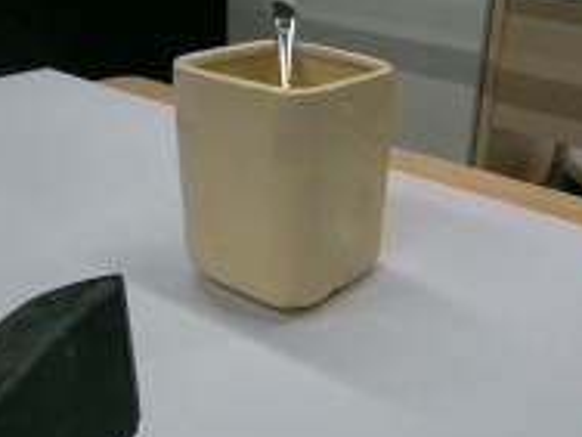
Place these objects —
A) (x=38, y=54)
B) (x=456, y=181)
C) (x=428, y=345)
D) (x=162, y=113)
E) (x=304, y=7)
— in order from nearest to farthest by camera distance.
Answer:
(x=428, y=345)
(x=456, y=181)
(x=162, y=113)
(x=38, y=54)
(x=304, y=7)

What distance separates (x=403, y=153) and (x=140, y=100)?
24.4 cm

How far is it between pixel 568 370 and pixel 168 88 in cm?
57.4

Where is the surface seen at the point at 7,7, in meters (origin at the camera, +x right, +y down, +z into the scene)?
(-0.599, -0.450, 1.572)

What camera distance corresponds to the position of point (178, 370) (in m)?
0.289

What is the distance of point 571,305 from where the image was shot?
0.330 metres

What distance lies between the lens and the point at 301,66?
35.6 centimetres

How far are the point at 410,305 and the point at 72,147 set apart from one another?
310 millimetres

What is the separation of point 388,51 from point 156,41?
0.555 metres

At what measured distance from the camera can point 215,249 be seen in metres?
0.332

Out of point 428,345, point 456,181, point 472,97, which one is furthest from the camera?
point 472,97

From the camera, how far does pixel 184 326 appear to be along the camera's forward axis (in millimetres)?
318

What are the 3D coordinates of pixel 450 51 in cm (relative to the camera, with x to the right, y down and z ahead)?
(36.7, -38.3, 152.7)

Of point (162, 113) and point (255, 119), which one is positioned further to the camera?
point (162, 113)

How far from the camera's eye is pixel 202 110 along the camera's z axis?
300 mm

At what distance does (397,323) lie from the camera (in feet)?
1.043

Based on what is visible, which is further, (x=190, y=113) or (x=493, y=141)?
(x=493, y=141)

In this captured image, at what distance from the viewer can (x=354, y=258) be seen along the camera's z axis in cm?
33.4

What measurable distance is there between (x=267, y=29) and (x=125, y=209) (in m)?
1.518

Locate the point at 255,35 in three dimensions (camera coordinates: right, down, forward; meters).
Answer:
(-0.089, -0.497, 1.902)

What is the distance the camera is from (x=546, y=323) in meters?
0.315

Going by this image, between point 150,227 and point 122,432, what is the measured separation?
336mm
